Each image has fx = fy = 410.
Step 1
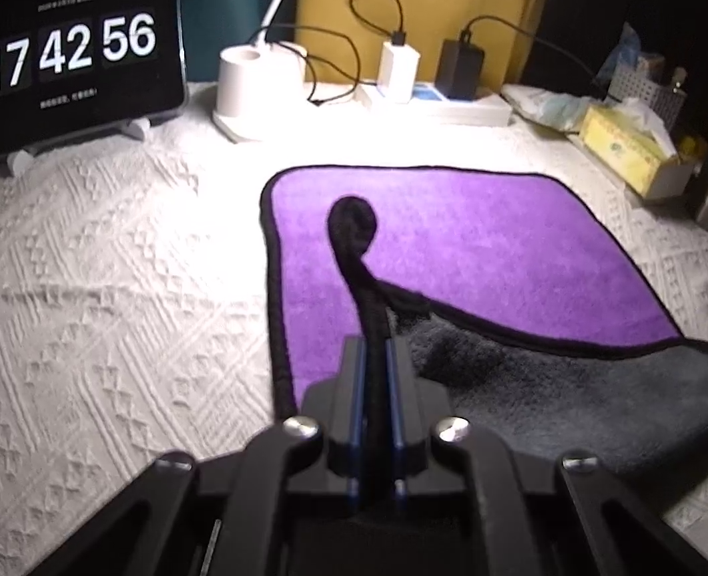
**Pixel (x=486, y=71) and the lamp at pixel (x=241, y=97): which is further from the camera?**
pixel (x=486, y=71)

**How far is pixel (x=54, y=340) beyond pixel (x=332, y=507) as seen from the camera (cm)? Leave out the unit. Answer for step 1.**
12.1

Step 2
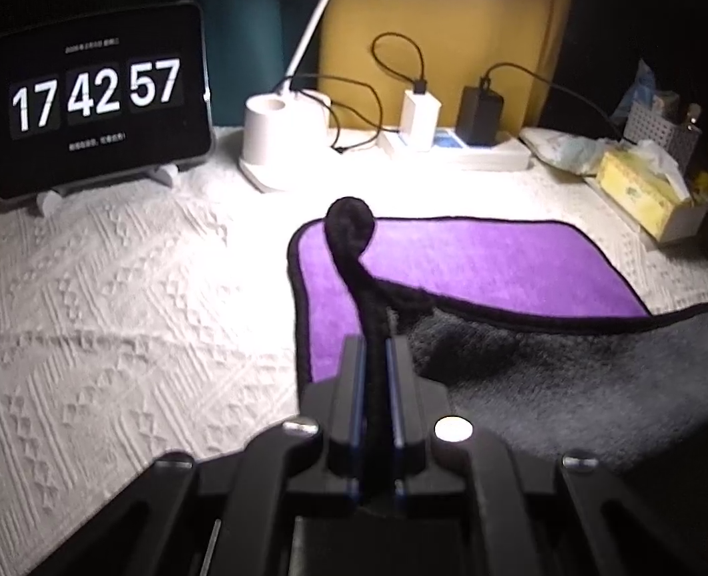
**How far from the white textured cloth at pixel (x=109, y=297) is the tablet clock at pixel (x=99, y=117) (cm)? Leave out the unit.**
20.6

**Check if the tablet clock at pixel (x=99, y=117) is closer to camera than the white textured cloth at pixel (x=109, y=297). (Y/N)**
N.

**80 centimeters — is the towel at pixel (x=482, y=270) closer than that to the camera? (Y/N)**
Y.

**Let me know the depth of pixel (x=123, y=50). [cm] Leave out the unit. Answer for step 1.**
31.0

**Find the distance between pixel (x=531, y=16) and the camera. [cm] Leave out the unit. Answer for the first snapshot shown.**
40.9

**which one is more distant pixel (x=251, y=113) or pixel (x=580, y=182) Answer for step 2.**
pixel (x=580, y=182)

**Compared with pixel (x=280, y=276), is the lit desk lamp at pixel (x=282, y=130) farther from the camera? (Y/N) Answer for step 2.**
Y.

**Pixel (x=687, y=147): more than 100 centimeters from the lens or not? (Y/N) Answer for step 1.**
N.

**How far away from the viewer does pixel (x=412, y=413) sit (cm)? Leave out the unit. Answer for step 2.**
8.5

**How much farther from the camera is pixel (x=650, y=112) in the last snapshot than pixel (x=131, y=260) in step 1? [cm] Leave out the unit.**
20.8

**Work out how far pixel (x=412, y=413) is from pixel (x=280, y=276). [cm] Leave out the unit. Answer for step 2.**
23.1

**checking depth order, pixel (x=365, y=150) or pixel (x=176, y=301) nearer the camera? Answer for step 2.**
pixel (x=176, y=301)

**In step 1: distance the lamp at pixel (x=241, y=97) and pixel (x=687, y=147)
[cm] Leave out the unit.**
69.0

